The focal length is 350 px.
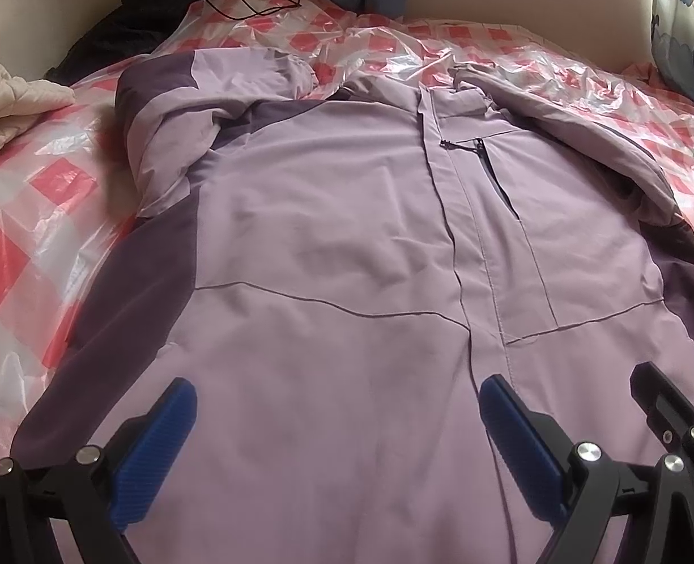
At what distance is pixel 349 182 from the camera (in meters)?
0.305

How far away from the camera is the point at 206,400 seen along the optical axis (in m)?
0.160

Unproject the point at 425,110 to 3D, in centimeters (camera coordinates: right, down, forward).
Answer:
(10.1, -21.8, 40.2)

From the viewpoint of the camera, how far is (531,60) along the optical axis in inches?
22.65

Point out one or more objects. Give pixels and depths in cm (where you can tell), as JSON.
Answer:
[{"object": "cable", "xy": [295, 4]}, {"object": "lilac jacket", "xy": [336, 221], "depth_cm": 26.3}]

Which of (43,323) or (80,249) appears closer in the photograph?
(43,323)

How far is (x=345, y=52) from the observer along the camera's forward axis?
21.95 inches

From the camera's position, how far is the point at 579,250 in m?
0.251

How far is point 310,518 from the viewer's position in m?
0.125

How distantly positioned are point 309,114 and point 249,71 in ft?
0.607

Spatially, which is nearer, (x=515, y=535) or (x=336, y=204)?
(x=515, y=535)

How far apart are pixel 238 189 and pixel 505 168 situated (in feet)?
0.892

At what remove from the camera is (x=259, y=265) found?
22.9 cm

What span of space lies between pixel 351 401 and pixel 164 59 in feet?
1.538

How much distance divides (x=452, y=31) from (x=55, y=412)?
1012mm

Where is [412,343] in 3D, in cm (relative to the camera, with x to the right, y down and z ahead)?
(3.6, 3.4, 18.8)

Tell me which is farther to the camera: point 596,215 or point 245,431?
point 596,215

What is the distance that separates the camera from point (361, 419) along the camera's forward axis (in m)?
0.159
